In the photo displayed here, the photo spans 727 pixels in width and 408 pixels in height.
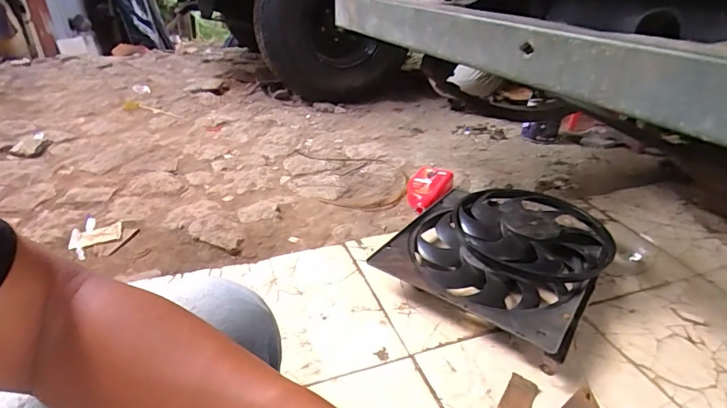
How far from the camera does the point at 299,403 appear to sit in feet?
0.807

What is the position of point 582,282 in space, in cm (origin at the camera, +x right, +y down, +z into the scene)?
(45.3, 16.3, 92.7)

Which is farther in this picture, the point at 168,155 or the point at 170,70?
the point at 170,70

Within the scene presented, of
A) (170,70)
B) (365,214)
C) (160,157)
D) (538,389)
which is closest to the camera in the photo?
(538,389)

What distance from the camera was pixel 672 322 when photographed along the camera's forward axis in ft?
3.051

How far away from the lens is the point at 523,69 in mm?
747

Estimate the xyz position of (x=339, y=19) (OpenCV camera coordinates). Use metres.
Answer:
(-0.066, -0.506, 1.227)

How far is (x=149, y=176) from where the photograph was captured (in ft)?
4.374

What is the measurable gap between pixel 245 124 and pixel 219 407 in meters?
1.539

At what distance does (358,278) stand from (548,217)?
1.589 feet

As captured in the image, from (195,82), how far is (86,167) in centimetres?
92.4

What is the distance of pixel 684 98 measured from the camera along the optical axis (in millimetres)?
545

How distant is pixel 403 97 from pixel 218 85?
85.8cm

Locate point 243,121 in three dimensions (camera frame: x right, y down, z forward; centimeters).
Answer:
(-45.2, -31.1, 169.0)

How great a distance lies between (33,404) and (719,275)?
1307 mm

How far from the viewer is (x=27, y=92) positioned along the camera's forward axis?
1.713 meters

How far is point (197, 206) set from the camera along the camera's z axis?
1.212 meters

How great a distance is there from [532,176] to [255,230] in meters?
0.872

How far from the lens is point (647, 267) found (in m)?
1.058

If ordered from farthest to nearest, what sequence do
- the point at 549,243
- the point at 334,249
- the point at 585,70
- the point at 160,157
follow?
the point at 160,157 > the point at 334,249 > the point at 549,243 > the point at 585,70

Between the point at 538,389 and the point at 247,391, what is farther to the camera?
the point at 538,389

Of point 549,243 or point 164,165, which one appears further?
point 164,165

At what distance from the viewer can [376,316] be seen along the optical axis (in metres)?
0.948
